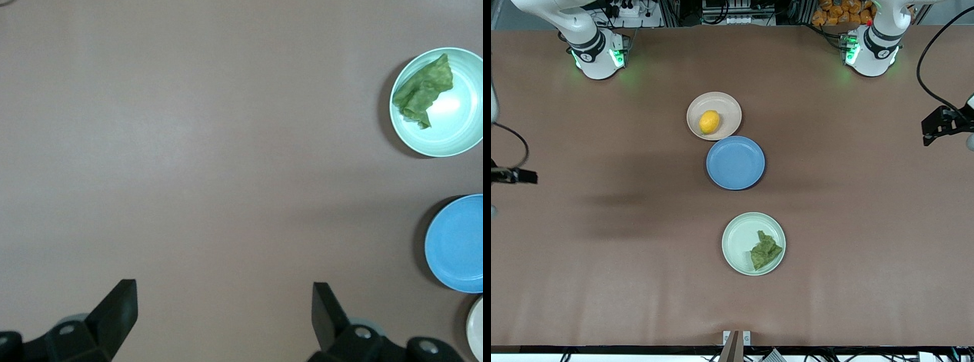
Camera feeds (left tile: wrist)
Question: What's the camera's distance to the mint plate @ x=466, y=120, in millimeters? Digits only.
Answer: 571

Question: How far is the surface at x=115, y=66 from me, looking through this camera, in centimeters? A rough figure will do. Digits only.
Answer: 59

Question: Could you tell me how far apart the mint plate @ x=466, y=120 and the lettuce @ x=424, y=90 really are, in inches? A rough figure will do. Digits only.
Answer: 4

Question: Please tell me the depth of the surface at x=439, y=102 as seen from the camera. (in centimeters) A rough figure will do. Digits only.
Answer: 57

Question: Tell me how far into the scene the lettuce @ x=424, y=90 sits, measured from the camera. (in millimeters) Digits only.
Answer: 560

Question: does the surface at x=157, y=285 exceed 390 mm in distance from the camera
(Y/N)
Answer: Y

